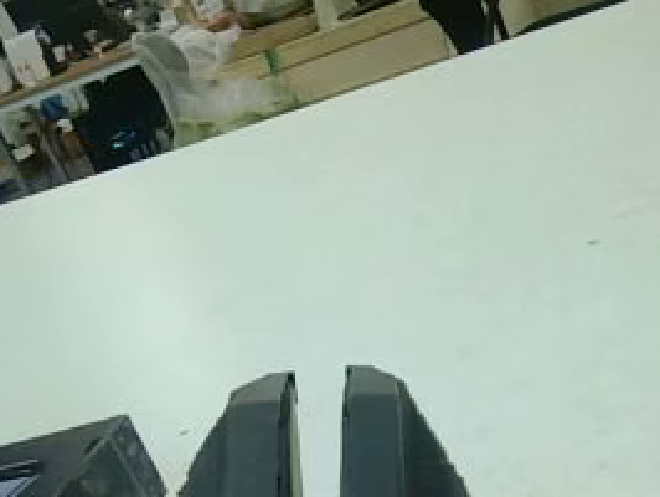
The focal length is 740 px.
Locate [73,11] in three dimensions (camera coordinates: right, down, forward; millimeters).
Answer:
(-1072, -961, 3358)

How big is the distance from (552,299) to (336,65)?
2.658 metres

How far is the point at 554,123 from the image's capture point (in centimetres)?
40.8

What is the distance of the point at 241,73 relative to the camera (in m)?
2.890

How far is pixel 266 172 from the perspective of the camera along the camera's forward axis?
0.528m

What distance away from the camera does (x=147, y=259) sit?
43.7cm

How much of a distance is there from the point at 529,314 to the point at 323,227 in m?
0.166

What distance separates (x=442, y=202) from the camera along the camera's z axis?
356mm

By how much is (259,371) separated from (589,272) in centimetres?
11.7

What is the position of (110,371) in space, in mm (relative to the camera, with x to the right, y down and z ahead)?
(-92, 51, 305)

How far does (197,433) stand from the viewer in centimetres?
23.4

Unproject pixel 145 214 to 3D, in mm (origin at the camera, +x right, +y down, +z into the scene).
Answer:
(-131, -23, 538)

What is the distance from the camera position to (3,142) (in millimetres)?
3686

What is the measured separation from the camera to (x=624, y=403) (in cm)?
18.0

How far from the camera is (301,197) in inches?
17.38
